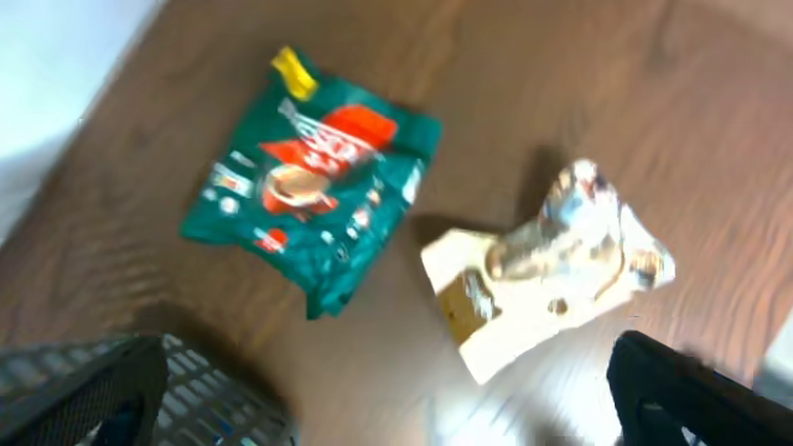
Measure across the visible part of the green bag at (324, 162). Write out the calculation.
Real size ≈ 20.4 cm
Endpoints: (270, 260), (365, 90)
Size in the image = √((365 − 270)² + (260 − 90)²) = 195 px
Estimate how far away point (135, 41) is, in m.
0.498
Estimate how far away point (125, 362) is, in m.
0.080
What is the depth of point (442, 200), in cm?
44.8
